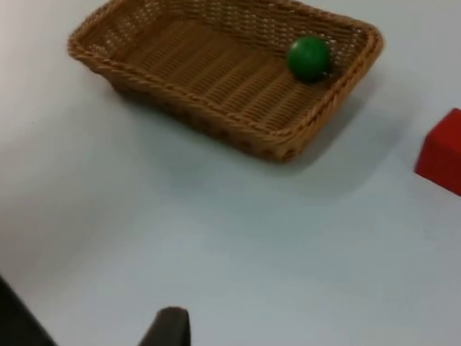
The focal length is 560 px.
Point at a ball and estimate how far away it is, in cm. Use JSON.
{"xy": [308, 57], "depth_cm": 57.0}
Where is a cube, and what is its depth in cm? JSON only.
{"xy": [457, 151], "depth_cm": 47.6}
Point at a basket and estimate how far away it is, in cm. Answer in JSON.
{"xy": [197, 61], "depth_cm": 63.7}
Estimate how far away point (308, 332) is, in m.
0.425
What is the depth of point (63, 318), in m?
0.445
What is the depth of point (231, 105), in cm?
58.4
